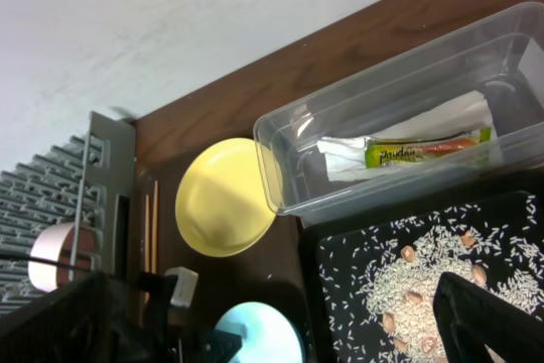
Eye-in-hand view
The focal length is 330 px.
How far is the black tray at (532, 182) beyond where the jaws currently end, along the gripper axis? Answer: Approximately 23.6cm.
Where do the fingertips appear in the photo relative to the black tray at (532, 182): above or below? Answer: Below.
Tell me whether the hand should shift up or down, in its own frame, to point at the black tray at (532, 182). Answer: Down.
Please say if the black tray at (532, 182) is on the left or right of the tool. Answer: Right.
